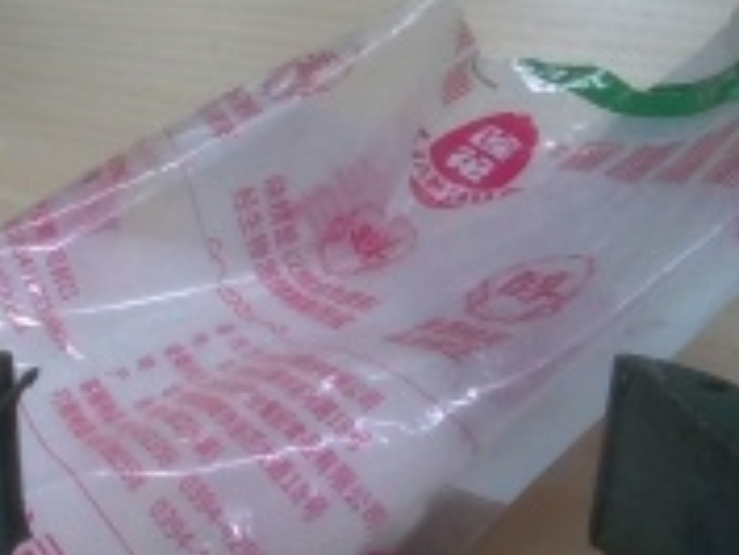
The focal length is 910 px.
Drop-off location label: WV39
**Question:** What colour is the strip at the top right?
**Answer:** green

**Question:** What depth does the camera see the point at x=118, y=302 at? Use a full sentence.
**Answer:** The depth of the point at x=118, y=302 is 0.153 meters.

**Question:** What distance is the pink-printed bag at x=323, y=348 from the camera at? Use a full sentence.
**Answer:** Seen from the camera, the pink-printed bag at x=323, y=348 lies at a depth of 0.138 meters.

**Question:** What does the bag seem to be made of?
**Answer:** clear plastic

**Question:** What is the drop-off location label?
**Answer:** WV39

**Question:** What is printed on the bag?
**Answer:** pinkish-red text and logos

